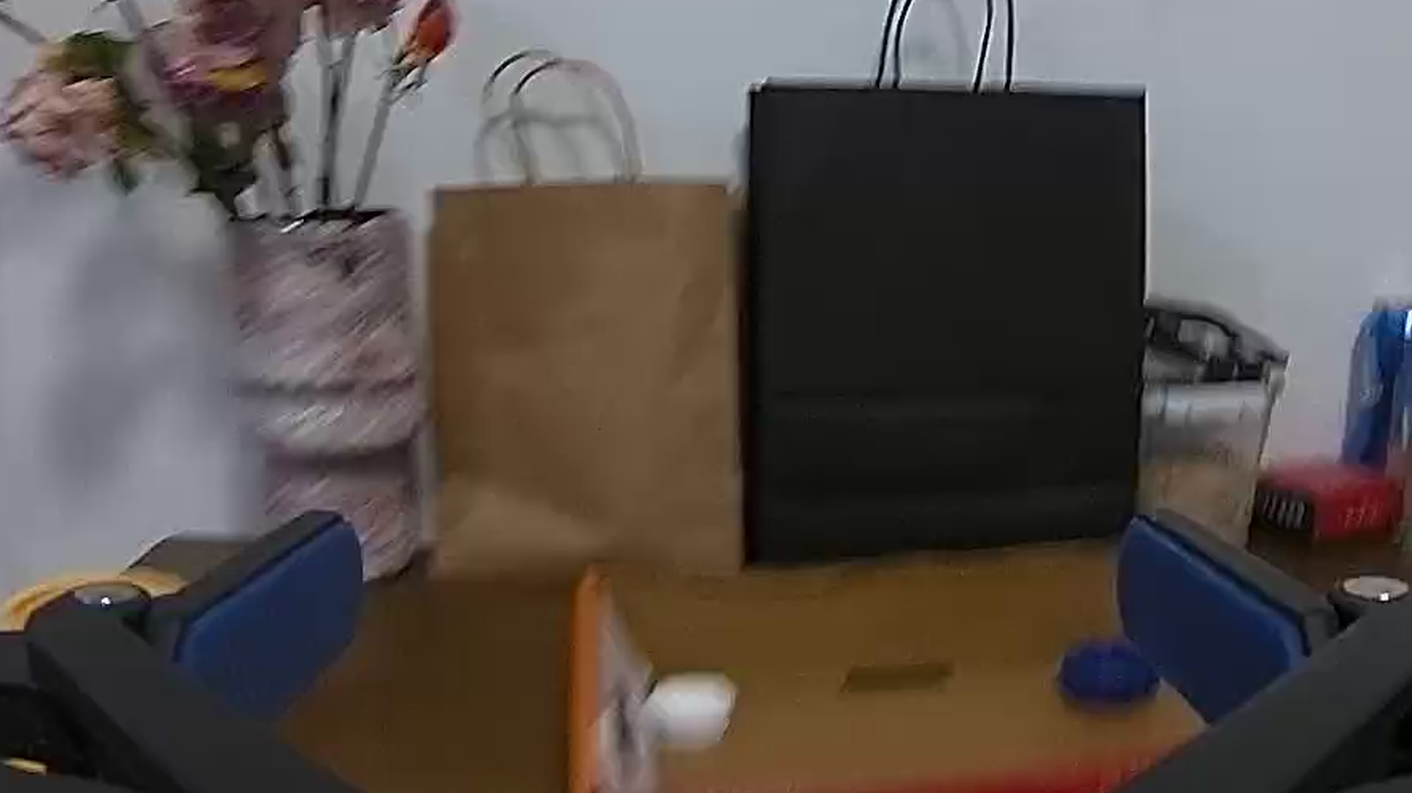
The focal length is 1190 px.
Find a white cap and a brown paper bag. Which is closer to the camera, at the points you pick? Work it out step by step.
White cap: pixel (690, 706), depth ≈ 54.4 cm
Brown paper bag: pixel (585, 318), depth ≈ 77.6 cm
Depths: 54.4 < 77.6
Answer: white cap
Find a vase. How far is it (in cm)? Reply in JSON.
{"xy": [329, 347], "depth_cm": 70.5}
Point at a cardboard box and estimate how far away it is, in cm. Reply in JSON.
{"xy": [903, 706], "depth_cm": 57.4}
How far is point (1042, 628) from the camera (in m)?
0.62
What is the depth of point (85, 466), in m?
0.82
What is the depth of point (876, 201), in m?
0.74
